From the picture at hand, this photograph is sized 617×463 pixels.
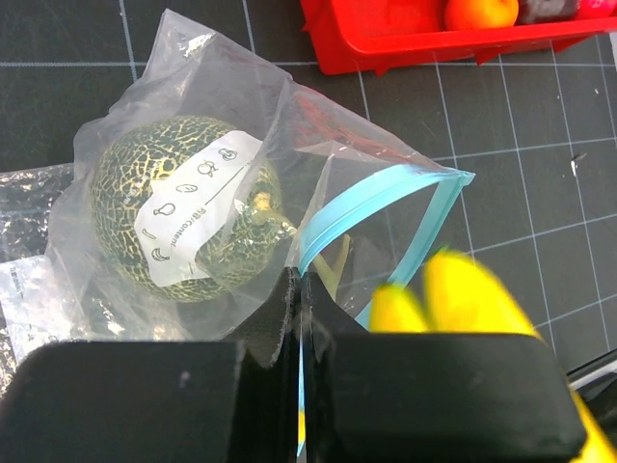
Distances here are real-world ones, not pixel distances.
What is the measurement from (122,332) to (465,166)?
1.256ft

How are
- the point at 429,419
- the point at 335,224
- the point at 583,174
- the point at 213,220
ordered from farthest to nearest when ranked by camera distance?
the point at 583,174 > the point at 213,220 > the point at 335,224 > the point at 429,419

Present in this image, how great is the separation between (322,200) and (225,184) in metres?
0.066

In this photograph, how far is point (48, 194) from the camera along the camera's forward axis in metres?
0.274

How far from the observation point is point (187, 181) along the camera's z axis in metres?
0.190

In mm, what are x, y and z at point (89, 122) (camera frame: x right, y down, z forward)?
(-168, -84, 285)

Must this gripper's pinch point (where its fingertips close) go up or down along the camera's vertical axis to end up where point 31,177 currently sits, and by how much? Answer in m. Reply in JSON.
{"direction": "up", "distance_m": 0.059}

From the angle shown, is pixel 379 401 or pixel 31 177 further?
pixel 31 177

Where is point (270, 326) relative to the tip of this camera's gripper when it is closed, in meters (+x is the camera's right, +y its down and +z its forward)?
(-0.006, 0.004, -0.059)

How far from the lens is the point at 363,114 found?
1.261 feet

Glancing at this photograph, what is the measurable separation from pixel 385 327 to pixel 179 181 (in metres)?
0.121

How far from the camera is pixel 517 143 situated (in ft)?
1.534

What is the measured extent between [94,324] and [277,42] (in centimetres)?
28.8

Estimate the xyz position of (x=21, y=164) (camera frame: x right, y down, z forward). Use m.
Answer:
(-0.207, -0.050, 0.269)

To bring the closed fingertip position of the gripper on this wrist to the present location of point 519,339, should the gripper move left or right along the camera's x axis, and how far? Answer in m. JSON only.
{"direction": "right", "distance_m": 0.023}

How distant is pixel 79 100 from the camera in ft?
0.940

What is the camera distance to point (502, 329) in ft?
0.455

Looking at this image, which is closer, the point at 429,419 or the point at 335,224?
the point at 429,419

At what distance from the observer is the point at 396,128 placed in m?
0.399

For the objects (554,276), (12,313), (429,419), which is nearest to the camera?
(429,419)

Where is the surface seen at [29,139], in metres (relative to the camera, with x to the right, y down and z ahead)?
(-0.204, -0.069, 0.272)

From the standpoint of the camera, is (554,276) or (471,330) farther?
(554,276)

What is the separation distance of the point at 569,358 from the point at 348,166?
49.0cm

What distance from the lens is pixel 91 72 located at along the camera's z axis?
0.956 feet

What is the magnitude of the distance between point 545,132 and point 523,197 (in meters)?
0.101

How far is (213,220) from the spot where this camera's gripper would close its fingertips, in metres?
0.060

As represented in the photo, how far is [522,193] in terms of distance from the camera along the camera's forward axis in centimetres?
46.4
